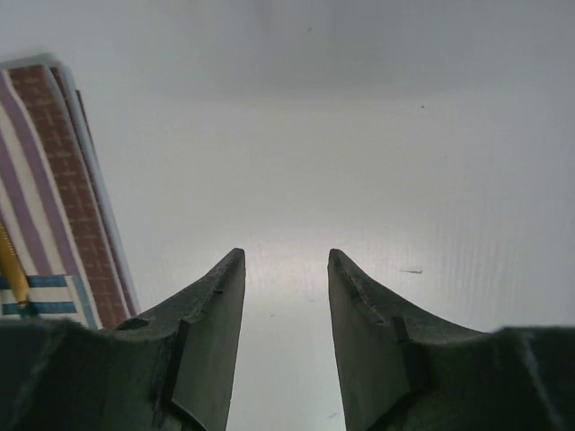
Question: Need to know the nearer one: the mat at pixel (67, 180) or the spot at (245, 23).
Answer: spot at (245, 23)

Question: how far away is the spot at (340, 168) from the camera in this shot
In cm, please.
Answer: 23.4

Question: Give an estimate of the distance between the mat at pixel (67, 180) and the spot at (263, 408). In cm, please.
Answer: 25.1

Question: At what distance from the camera does the spot at (263, 408) appear? In cm, please.
Answer: 31.3

Question: Estimate how far the spot at (417, 40) lies from the spot at (291, 131) in the physical scene. In cm, please.
Answer: 9.1

